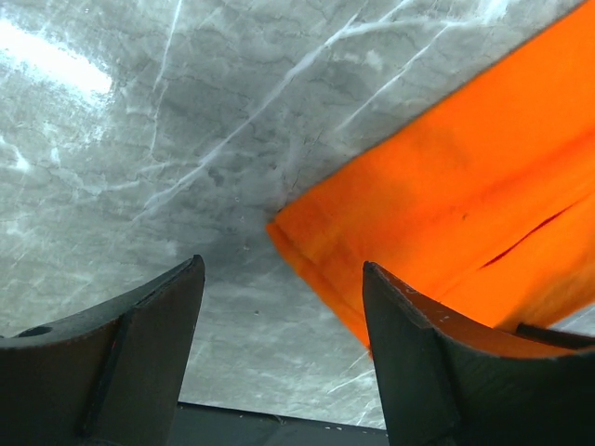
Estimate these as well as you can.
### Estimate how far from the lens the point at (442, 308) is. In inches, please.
Maybe 4 in.

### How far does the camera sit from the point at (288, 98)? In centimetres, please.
Depth: 14 cm.

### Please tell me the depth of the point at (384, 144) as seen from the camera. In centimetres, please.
Its depth is about 16 cm.

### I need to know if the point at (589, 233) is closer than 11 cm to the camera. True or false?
False.

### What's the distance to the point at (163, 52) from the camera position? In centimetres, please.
It's about 13 cm away.

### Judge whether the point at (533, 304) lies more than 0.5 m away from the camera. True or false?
False.

